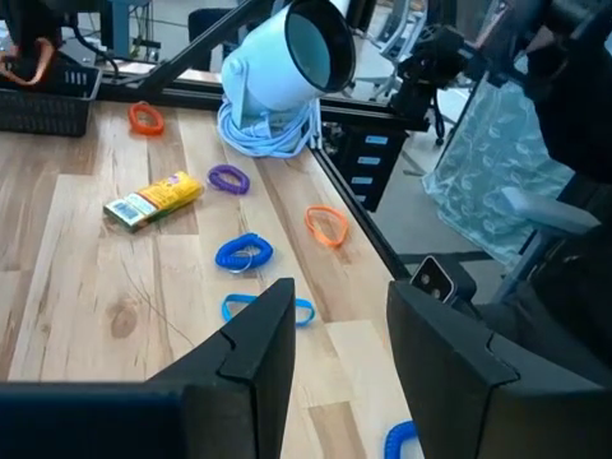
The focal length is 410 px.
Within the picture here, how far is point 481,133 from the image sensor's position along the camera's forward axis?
2.15 m

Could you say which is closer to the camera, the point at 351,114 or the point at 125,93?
the point at 125,93

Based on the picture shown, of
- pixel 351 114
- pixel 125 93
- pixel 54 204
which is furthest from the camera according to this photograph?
pixel 351 114

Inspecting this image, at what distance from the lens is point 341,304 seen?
370mm

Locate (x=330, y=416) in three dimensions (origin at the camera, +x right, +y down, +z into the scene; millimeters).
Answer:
(17, 128, 280)

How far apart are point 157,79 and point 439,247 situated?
5.926 feet

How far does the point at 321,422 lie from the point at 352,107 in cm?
59.9

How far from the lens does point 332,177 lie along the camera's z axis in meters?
0.56

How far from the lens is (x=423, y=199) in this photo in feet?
8.37

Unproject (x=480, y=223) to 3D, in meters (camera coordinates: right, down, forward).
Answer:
(0.957, -0.032, 2.273)

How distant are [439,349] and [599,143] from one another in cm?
56.4

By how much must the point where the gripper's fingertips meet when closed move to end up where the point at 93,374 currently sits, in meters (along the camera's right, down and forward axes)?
(-0.147, 0.074, 0.155)

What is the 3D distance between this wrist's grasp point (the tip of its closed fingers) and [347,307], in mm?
264

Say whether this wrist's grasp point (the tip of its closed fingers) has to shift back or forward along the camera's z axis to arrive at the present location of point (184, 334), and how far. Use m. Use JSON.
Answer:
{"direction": "forward", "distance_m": 0.196}

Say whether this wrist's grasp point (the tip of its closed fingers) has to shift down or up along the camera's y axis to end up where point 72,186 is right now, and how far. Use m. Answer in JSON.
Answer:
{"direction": "up", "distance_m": 0.063}

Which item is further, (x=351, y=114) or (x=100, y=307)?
(x=351, y=114)

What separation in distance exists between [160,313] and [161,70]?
42.3cm

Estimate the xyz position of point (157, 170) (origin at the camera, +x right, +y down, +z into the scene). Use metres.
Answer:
(-0.172, -0.069, 0.476)

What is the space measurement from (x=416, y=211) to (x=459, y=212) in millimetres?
239

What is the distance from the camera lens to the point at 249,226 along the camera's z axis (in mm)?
431

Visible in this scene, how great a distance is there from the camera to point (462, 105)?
280.6 cm

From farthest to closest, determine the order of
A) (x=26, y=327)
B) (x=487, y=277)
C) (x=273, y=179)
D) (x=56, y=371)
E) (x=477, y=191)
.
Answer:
(x=477, y=191)
(x=487, y=277)
(x=273, y=179)
(x=26, y=327)
(x=56, y=371)

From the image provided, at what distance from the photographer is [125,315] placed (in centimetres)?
30.7

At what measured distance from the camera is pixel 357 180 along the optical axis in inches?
31.94

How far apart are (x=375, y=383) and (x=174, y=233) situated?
0.742 feet

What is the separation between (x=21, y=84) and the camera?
0.51 metres

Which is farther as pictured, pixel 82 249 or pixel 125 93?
pixel 125 93
